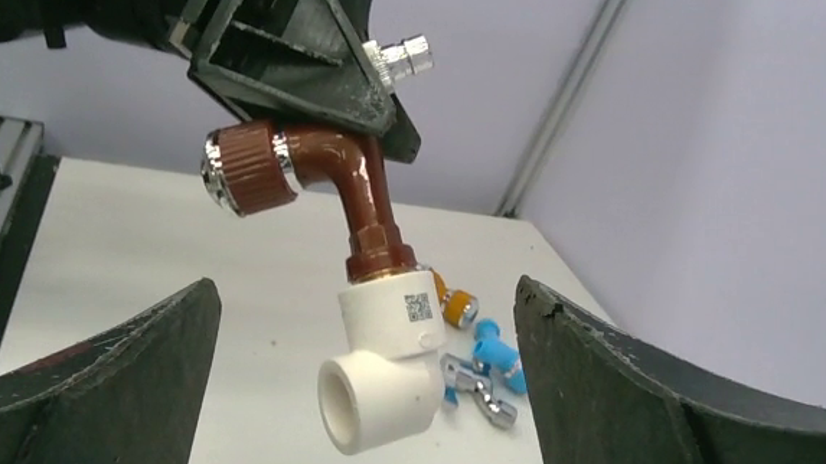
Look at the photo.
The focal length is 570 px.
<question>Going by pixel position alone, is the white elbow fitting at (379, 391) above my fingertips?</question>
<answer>No.</answer>
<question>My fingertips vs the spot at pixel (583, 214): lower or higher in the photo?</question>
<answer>Lower.</answer>
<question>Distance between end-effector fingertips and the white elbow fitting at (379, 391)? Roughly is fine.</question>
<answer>6 cm.</answer>
